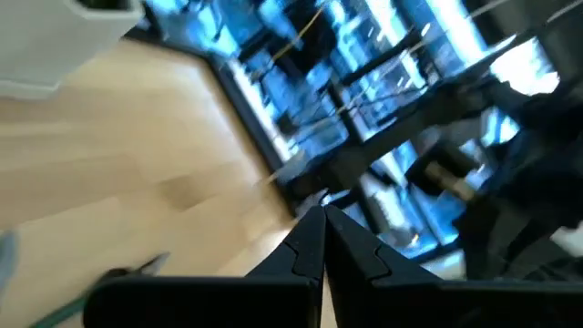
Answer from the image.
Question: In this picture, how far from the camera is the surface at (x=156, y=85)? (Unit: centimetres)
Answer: 47.7

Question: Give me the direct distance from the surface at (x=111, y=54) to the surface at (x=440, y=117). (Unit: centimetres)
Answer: 56.9

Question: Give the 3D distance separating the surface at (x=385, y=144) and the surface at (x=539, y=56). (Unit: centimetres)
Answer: 298.1

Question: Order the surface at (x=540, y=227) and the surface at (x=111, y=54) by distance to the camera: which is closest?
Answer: surface at (x=540, y=227)

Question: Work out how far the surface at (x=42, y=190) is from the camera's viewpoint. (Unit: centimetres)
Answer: 26.3

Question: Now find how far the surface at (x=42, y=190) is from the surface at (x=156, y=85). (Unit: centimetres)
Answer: 26.4

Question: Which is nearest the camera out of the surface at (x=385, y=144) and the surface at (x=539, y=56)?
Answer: surface at (x=385, y=144)

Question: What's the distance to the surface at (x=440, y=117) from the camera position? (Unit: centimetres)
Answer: 56.6

